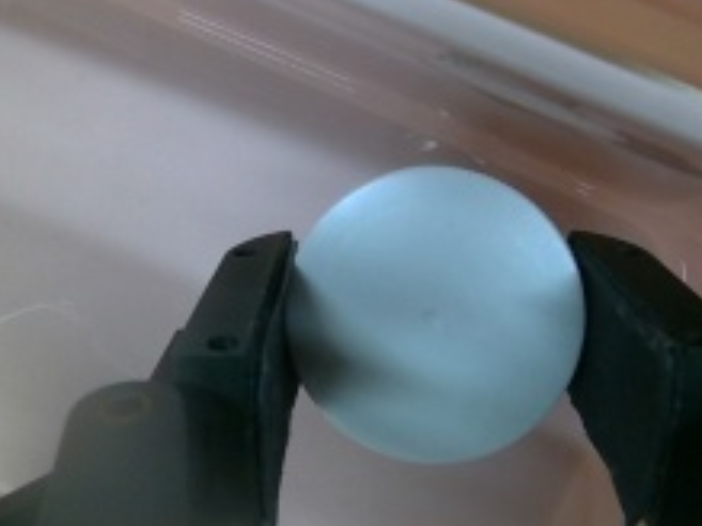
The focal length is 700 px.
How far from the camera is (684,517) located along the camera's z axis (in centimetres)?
7.1

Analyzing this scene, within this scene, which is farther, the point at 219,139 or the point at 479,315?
the point at 219,139

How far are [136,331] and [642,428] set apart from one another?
152 mm

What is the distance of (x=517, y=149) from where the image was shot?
0.571 feet

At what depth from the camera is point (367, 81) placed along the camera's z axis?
0.175m

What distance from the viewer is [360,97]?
0.177 meters

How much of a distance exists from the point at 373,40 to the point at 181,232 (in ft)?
0.237

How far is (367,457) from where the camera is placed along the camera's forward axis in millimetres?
195

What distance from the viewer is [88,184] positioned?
190mm

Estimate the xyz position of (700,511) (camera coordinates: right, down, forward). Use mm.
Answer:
(36, 26, 71)

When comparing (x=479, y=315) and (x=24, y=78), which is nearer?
(x=479, y=315)

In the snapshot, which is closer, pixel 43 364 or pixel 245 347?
pixel 245 347

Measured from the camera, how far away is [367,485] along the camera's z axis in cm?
19.7

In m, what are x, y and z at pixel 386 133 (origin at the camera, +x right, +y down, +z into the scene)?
(0.009, -0.033, 0.179)

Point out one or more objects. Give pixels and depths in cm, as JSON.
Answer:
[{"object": "pale blue ball", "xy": [434, 312], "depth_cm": 8.5}]

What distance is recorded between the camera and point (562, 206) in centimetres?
17.7

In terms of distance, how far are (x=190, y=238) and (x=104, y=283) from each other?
0.028m
